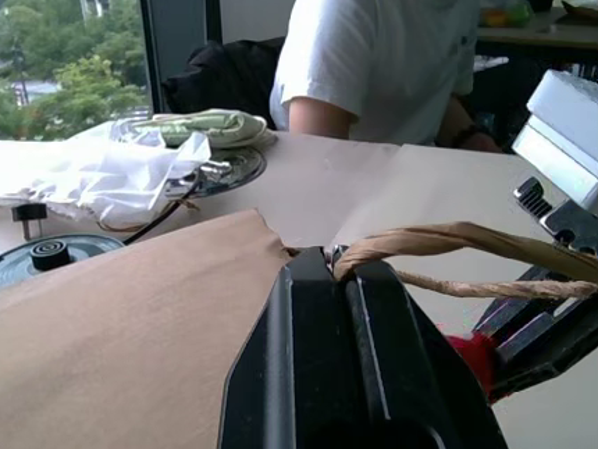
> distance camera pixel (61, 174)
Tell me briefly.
It's roughly 53.2 cm from the lens.
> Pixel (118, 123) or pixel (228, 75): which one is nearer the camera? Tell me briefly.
Pixel (118, 123) sits closer.
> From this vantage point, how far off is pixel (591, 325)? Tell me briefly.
It's about 17.0 cm away.
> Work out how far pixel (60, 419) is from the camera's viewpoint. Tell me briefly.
I'd estimate 17.0 cm.
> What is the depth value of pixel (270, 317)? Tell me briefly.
Close to 7.3 cm.
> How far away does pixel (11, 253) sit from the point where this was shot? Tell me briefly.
Estimated at 44.3 cm.
